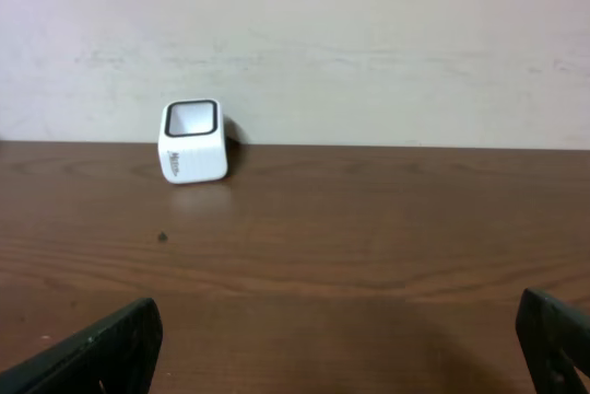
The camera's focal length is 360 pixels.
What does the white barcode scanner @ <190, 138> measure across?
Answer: about 8.6 centimeters
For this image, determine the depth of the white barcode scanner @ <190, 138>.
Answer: about 47.1 centimeters
